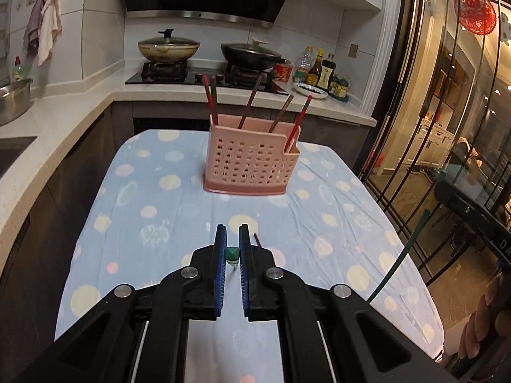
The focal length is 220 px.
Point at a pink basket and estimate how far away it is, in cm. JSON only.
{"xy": [246, 160], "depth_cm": 40.9}
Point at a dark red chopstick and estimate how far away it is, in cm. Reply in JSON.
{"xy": [301, 115], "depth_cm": 43.7}
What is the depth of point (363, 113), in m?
1.07
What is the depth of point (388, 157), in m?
2.01
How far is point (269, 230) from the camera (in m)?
0.39
